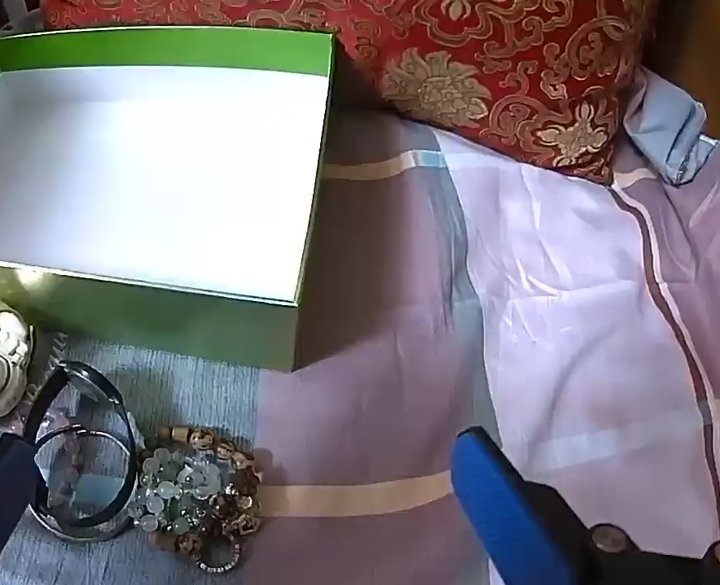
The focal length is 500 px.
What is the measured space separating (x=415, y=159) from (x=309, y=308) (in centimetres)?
13.3

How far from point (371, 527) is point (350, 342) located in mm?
98

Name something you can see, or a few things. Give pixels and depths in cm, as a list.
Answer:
- pastel striped cloth [537, 332]: 27.9 cm

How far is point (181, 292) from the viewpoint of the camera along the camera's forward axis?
19.2 centimetres

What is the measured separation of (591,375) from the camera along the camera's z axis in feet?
0.870

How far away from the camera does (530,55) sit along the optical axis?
0.898 feet

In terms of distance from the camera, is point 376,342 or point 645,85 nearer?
point 376,342

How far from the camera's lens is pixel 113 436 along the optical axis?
0.220m

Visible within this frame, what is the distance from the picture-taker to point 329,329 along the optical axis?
0.885ft

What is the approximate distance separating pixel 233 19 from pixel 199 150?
95mm

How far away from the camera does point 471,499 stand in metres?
0.101

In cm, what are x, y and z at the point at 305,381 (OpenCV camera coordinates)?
(-2.7, 4.6, 25.4)

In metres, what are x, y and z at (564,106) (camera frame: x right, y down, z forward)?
(0.144, -0.122, 0.305)

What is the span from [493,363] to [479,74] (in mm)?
177

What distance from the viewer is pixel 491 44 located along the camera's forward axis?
0.273m

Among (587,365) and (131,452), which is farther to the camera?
(587,365)

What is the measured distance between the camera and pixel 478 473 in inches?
3.92

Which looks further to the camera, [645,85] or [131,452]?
[645,85]
